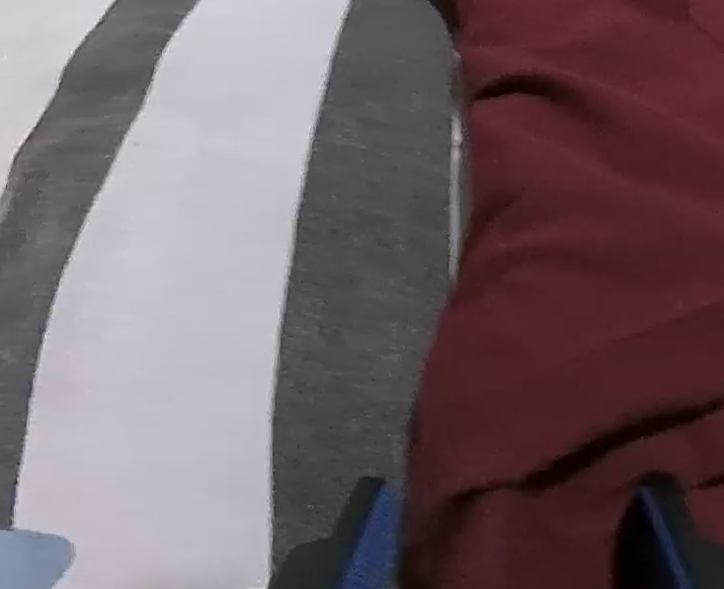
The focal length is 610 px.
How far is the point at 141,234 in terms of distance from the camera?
156mm

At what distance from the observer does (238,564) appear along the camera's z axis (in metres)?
0.114

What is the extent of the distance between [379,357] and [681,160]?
3.66 inches

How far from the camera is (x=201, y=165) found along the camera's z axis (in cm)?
16.9

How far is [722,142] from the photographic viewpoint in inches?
5.75

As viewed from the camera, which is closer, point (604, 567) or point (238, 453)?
point (604, 567)

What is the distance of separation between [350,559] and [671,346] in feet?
0.265

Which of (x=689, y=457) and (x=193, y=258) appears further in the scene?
(x=193, y=258)

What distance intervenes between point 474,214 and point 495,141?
2.2 cm

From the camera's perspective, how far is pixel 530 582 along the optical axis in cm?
9.9

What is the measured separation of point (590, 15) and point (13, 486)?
0.218 meters

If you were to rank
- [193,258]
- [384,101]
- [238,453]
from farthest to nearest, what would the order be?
[384,101] > [193,258] > [238,453]

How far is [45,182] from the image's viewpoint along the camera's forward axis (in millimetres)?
167

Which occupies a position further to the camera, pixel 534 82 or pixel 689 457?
pixel 534 82

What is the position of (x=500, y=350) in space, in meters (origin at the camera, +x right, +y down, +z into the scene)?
(0.029, 0.012, 0.124)

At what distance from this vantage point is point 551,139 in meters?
0.152

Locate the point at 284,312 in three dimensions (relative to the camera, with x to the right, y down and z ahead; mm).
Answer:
(-18, 4, 144)

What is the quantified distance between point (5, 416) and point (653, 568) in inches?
5.67

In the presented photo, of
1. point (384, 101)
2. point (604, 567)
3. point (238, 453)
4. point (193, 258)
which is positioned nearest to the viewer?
point (604, 567)

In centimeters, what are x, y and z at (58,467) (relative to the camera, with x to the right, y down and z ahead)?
(-7.1, 3.7, 12.4)

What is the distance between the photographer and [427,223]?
0.158 meters

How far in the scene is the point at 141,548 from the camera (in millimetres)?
115

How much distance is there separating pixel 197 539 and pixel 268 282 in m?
0.062
